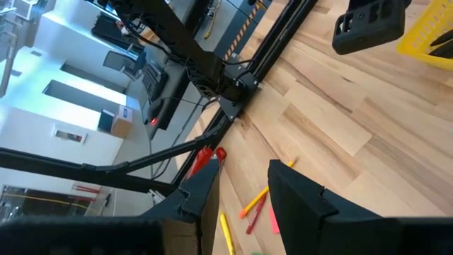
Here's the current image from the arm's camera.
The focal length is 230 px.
* **jaw alignment to the yellow bin at <433, 24>:** right by 0.251 meters / up by 0.079 meters
* **the yellow bin at <433, 24> camera distance:** 0.286 meters
